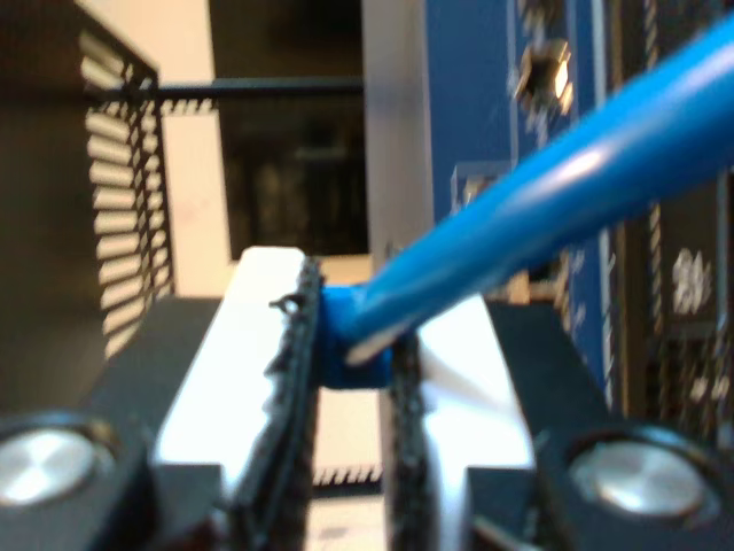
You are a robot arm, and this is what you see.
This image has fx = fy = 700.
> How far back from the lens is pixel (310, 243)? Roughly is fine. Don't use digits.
two hundred seventy centimetres
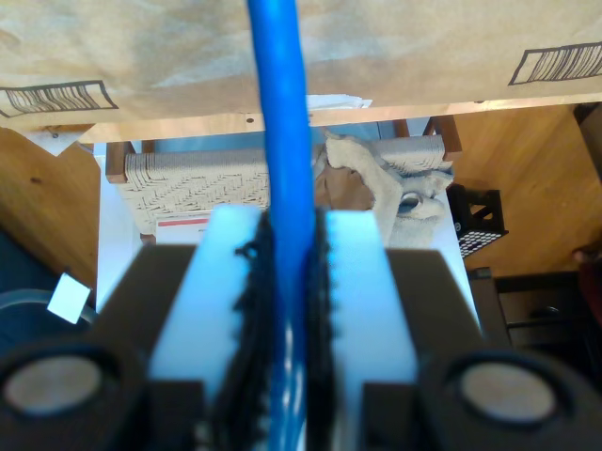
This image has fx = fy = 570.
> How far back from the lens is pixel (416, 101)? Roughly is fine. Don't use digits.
forty centimetres
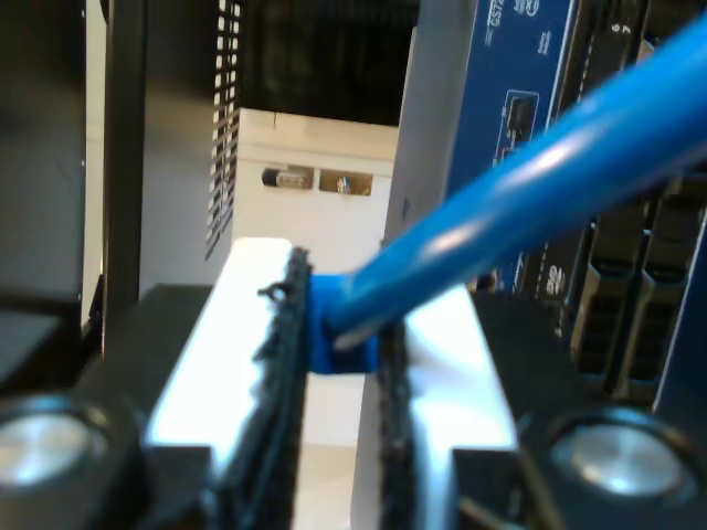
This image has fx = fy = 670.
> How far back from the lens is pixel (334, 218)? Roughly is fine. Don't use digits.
two hundred ninety-one centimetres
